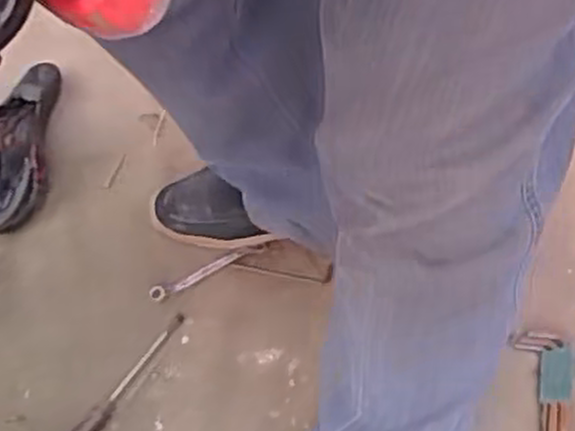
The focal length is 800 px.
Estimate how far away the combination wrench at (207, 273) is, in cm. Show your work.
Opposite edges: (150, 298), (269, 242)
Real span across the view ≈ 14.6 cm
Apparent span = √((269 - 150)² + (298 - 242)²) = 132 px
Depth = focal length × real span / apparent span = 800 × 14.6 / 132 = 88.5 cm
